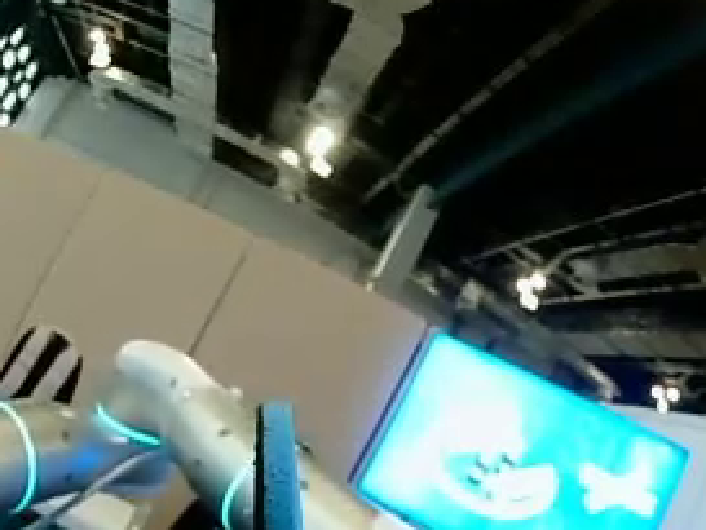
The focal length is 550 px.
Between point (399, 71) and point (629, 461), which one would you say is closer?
point (629, 461)

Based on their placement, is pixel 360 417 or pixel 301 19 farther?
pixel 301 19

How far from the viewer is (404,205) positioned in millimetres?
7959

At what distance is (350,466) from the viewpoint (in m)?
2.037

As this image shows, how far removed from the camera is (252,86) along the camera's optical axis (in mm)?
7324

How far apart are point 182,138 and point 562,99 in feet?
18.808

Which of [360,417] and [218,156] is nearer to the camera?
[360,417]

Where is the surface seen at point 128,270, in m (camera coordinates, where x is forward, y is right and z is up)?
(2.190, -0.946, 0.005)

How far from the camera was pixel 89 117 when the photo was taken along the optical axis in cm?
807.2

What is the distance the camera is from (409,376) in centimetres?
213.9

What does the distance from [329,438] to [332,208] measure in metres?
6.426

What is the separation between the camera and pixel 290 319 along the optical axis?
7.151 feet

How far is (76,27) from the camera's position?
7.106 m

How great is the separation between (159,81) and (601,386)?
823.9 cm

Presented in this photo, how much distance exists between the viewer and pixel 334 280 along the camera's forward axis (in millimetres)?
2234

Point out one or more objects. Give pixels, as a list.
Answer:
- insole [280,528]

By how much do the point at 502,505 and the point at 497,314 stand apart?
6566 mm

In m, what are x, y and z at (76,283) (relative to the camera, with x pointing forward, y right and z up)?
(2.156, -1.185, -0.036)
